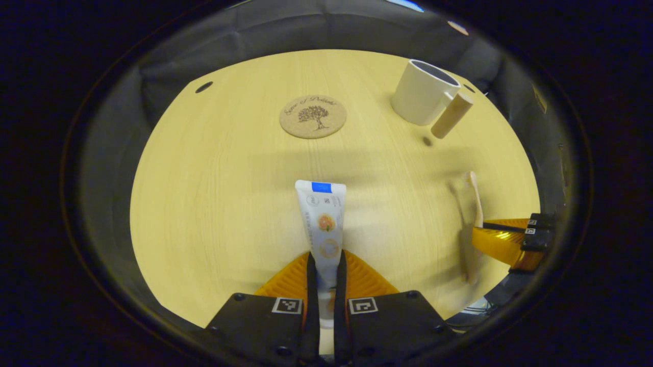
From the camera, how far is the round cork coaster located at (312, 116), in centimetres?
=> It's roughly 20.9 cm from the lens.
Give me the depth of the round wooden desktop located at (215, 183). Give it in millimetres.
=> It's 178 mm away.
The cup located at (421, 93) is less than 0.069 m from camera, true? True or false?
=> false
